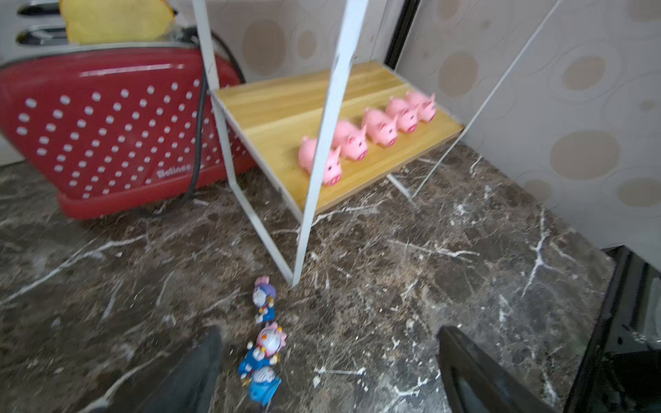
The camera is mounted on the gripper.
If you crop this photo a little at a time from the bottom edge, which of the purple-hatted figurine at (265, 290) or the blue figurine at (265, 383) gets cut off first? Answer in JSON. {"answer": "the blue figurine"}
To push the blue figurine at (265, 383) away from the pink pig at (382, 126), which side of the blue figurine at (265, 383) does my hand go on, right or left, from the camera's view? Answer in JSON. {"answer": "right"}
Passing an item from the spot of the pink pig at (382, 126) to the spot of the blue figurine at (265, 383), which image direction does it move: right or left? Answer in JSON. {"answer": "left"}
